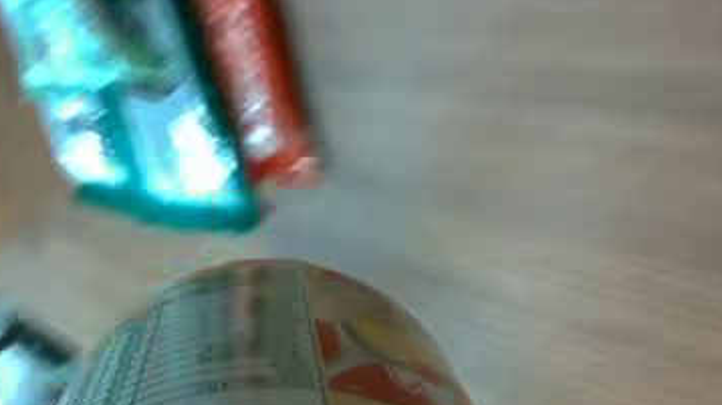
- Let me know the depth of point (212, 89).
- Approximately 280 mm
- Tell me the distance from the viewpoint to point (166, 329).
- Approximately 86 mm
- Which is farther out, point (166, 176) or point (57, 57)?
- Point (166, 176)
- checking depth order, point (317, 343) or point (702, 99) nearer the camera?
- Point (317, 343)
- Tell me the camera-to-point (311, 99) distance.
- Approximately 256 mm
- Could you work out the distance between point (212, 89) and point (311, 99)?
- Approximately 51 mm
